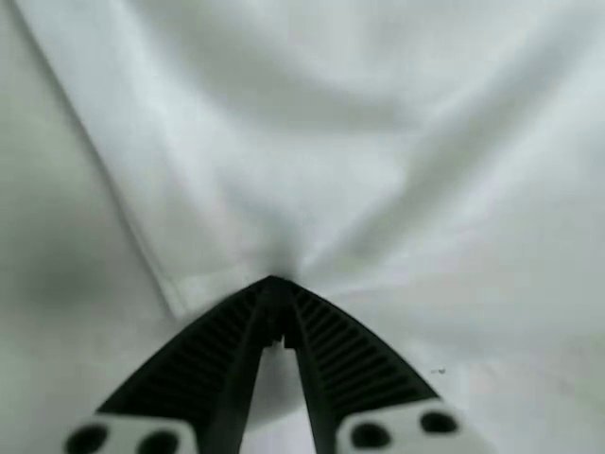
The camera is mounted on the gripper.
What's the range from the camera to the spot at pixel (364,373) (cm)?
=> Close to 9.0cm.
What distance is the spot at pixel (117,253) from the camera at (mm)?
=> Close to 117mm.
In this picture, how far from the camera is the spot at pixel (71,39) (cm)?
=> The spot at pixel (71,39) sits about 9.8cm away.
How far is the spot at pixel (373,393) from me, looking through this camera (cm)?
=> Its depth is about 8.5cm.
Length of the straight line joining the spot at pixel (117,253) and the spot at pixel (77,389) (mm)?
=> Roughly 47mm in a straight line.
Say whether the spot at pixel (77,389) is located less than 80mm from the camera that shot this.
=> No.
